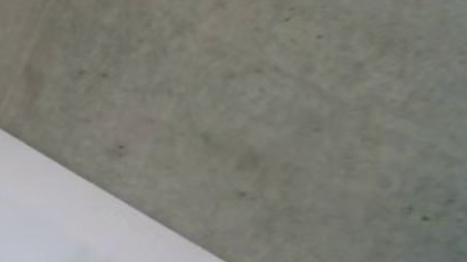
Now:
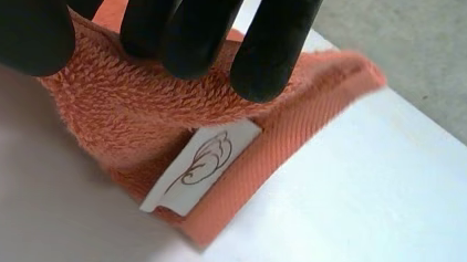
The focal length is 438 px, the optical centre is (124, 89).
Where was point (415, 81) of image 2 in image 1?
[195, 224]
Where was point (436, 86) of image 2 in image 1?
[211, 226]
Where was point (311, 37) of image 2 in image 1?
[102, 202]
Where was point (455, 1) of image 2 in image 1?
[205, 155]
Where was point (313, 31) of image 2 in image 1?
[105, 193]
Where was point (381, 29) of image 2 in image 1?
[159, 183]
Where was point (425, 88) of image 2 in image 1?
[204, 229]
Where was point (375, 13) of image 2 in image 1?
[151, 171]
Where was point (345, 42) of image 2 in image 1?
[134, 198]
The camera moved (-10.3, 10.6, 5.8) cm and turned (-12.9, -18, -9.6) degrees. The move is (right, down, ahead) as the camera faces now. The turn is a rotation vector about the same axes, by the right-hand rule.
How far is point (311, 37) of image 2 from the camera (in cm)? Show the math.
Same point in image 1: (102, 202)
Lens distortion: small
Without the rotation = (102, 202) rotated by (12.9, 18, 9.6) degrees = (230, 109)
Disparity in x = 230 − 311 = -81 px
Pixels from centre = 230 − 124 = 106 px
Depth = (focal length × move right − pixels from centre × move ahead) / disparity = (438 × (-10.3) − 106 × 5.8) / (-81) = (-4511.4 − 614.8) / (-81) = -5126.2 / (-81) = 63.3 cm
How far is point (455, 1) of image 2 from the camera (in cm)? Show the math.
Same point in image 1: (205, 155)
Lens distortion: too large to triangulate
Depth ≈ 55.6 cm
